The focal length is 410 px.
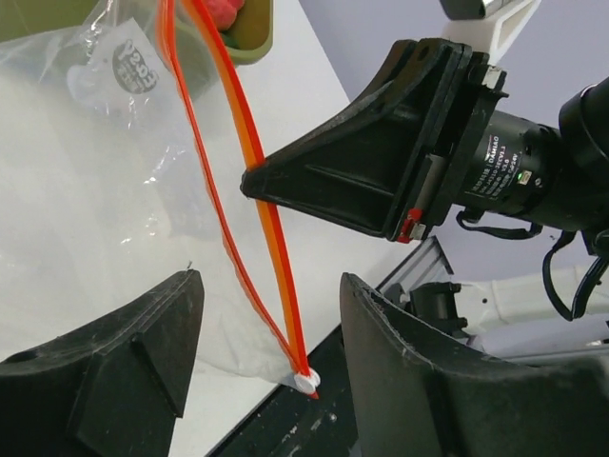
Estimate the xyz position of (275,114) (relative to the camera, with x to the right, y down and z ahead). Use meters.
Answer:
(-0.047, -0.181, 0.660)

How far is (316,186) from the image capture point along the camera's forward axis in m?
0.219

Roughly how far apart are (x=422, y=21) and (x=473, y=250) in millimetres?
455

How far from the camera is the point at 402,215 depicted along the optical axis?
215 mm

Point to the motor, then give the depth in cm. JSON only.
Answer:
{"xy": [496, 171], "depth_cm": 21.8}

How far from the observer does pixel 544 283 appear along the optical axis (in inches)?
18.79

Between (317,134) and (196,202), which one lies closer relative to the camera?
(317,134)

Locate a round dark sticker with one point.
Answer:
(128, 69)

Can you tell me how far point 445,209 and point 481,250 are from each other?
716 millimetres

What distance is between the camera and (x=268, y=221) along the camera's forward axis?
0.752 ft

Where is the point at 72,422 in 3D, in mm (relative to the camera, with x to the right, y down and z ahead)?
(-36, 30, 62)

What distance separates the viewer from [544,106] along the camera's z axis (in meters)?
0.701

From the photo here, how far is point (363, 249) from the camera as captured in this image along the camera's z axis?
0.711 m

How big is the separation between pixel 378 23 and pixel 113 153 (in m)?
0.568

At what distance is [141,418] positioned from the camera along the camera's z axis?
0.092 metres

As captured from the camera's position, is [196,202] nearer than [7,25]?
No

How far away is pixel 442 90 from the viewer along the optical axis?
0.640 feet

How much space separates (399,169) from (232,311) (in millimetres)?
322

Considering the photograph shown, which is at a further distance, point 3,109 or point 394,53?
point 3,109
